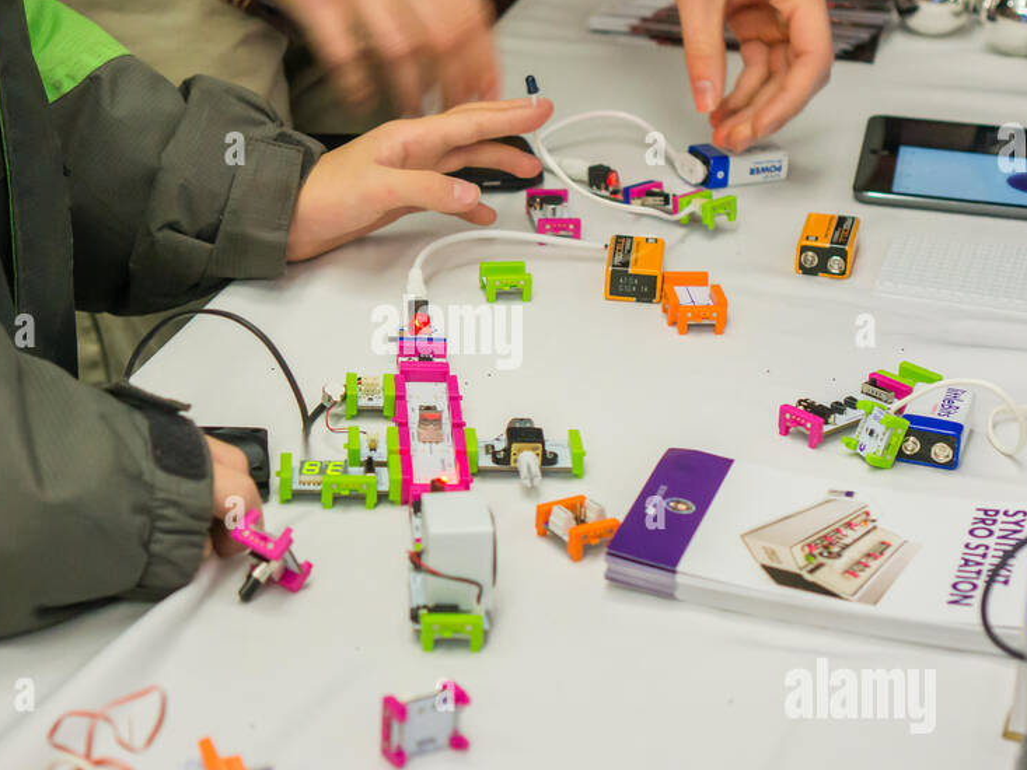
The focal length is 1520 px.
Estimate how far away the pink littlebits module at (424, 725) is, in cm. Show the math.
Endpoints: (380, 740), (468, 740)
Actual size ≈ 3.8 cm
Size in pixels = 468 - 380 = 88 px
Depth = focal length × actual size / size in pixels = 1520 × 3.8 / 88 = 65.6 cm
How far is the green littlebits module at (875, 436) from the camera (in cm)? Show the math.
Endpoints: (899, 413), (862, 460)
Actual size ≈ 3.3 cm
Size in pixels = √((899 - 862)² + (460 - 413)²) = 60 px
Depth = focal length × actual size / size in pixels = 1520 × 3.3 / 60 = 83.6 cm
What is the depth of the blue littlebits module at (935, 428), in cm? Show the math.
Endpoints: (940, 386), (940, 468)
Actual size ≈ 4.6 cm
Size in pixels = 468 - 386 = 82 px
Depth = focal length × actual size / size in pixels = 1520 × 4.6 / 82 = 85.3 cm
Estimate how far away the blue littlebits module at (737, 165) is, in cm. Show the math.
Endpoints: (701, 166), (787, 157)
Actual size ≈ 6.6 cm
Size in pixels = √((787 - 701)² + (166 - 157)²) = 86 px
Depth = focal length × actual size / size in pixels = 1520 × 6.6 / 86 = 116.7 cm
